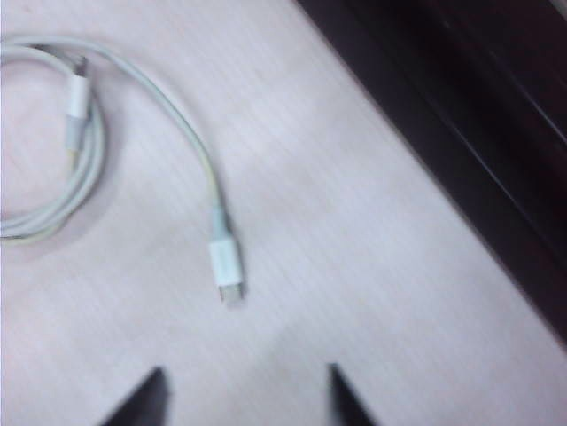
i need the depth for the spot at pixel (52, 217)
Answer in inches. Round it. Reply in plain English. The distance from the camera to the spot at pixel (52, 217) is 6 inches.
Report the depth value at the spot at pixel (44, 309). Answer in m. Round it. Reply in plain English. The spot at pixel (44, 309) is at a depth of 0.16 metres.
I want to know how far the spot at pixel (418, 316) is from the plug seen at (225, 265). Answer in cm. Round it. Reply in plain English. From the spot at pixel (418, 316) to the plug seen at (225, 265) it is 7 centimetres.
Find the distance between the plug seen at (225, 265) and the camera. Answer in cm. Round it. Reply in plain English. Looking through the camera, the plug seen at (225, 265) is about 15 centimetres away.
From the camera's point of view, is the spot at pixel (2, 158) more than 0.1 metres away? Yes
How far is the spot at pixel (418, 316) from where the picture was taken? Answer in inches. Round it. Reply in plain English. In this image, the depth of the spot at pixel (418, 316) is roughly 6 inches.
